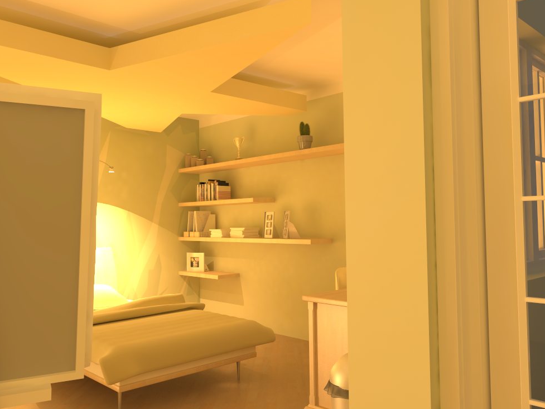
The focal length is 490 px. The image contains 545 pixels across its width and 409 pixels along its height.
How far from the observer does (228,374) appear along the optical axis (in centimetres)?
371

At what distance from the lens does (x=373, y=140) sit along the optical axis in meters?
1.82

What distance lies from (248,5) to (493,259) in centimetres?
203

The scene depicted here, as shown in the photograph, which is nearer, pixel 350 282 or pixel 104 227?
pixel 350 282

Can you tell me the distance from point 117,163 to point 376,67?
407 centimetres

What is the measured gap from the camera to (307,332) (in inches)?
186

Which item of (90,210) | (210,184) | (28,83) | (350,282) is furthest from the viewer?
(210,184)

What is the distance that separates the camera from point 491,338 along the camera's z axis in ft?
5.52

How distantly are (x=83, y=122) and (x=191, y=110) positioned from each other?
11.1 ft

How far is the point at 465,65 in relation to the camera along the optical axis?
1.72m

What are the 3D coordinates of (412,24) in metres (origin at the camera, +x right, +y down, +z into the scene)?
(0.49, -0.63, 1.71)

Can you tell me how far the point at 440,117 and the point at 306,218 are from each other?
3.11 meters

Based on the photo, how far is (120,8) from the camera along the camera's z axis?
9.59 feet

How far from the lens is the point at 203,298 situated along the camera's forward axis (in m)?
5.96

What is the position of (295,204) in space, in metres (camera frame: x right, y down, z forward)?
(0.23, 0.00, 4.87)

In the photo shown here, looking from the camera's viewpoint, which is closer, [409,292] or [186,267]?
[409,292]

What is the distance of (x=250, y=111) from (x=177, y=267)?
7.24 feet

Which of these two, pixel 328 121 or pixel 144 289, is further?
pixel 144 289

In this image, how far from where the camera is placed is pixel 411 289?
5.57ft

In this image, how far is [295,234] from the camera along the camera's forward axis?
471cm

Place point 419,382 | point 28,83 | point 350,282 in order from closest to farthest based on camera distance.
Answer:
point 419,382 < point 350,282 < point 28,83

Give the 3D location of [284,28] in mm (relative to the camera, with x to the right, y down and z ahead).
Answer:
(62, -937, 2624)

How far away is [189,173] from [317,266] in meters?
2.14
